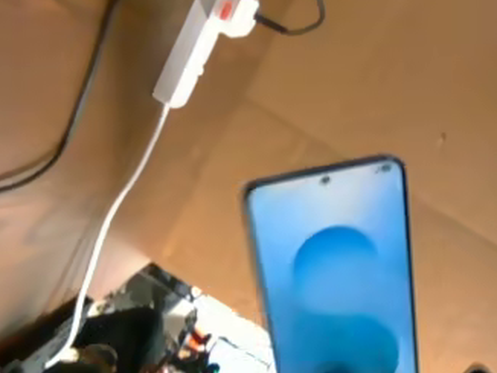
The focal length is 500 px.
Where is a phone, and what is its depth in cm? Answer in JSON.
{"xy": [325, 212], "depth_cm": 22.9}
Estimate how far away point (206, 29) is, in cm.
53.2
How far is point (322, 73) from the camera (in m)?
0.927
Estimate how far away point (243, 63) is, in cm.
83.6
